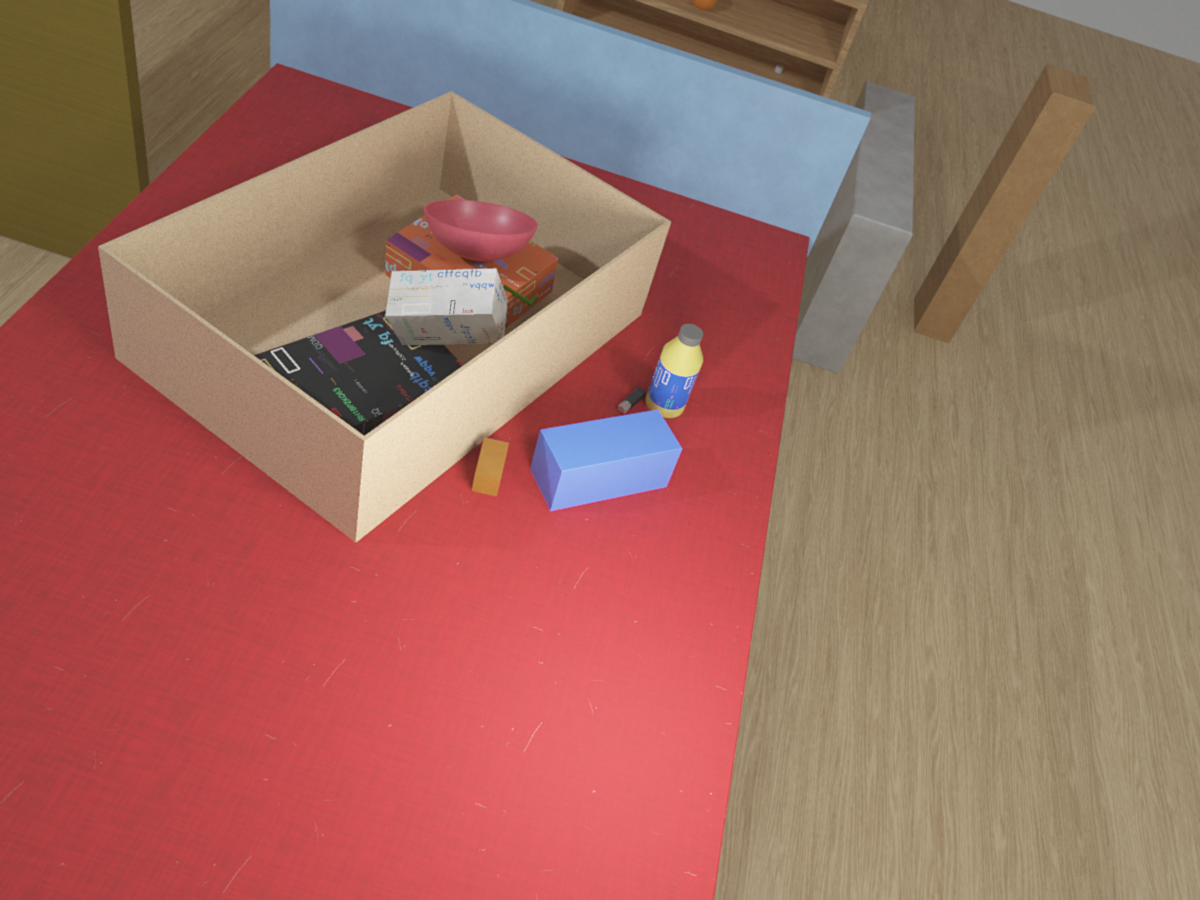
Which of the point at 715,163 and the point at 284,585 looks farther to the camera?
the point at 715,163

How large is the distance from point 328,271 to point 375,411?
31.0cm

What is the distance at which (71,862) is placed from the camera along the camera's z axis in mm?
886

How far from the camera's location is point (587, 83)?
170.9cm

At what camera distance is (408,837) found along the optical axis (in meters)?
0.96

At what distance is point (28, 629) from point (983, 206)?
2483mm

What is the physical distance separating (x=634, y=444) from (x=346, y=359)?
0.38 m

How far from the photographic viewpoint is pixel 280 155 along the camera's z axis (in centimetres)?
163.0

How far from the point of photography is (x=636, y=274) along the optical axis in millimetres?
1444

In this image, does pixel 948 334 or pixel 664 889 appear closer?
pixel 664 889

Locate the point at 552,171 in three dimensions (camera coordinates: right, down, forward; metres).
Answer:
(-0.069, -0.404, 1.508)

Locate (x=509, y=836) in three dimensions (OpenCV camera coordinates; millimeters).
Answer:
(-86, 366, 984)

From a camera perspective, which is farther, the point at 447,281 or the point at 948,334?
the point at 948,334

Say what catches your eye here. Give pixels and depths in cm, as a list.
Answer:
- bowl (479, 222): 147.6 cm
- box (604, 459): 123.8 cm

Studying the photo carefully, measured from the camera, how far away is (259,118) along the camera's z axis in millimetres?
1685

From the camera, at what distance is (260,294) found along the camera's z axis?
1.40 m

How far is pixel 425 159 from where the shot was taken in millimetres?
1580

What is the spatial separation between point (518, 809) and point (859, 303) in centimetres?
195.5
